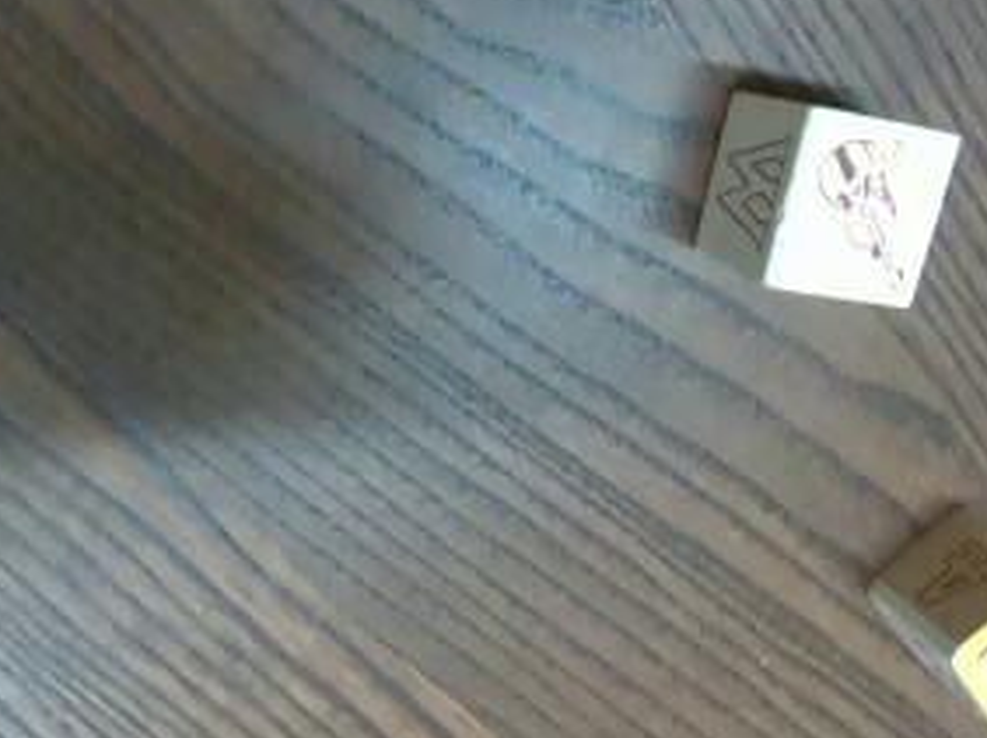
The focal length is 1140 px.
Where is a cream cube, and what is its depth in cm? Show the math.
Location: (824, 201)
Endpoints: (712, 180), (935, 226)
Apparent span = √((935 - 712)² + (226 - 180)²) = 228 px
Real span ≈ 3.9 cm
Distance from the camera = focal length · real span / apparent span = 1140 · 3.9 / 228 = 19.5 cm
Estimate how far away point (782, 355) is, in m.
0.231
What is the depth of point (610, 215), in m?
0.213
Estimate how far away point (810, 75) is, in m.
0.213
